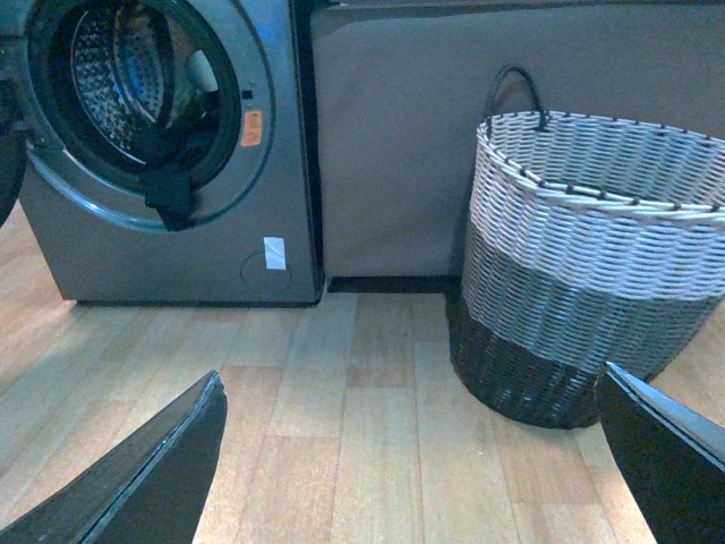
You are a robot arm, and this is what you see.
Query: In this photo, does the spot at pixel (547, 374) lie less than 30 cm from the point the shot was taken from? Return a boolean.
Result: False
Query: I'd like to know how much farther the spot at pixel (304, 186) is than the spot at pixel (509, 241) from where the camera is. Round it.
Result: Around 23 cm
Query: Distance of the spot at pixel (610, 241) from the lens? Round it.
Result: Around 56 cm
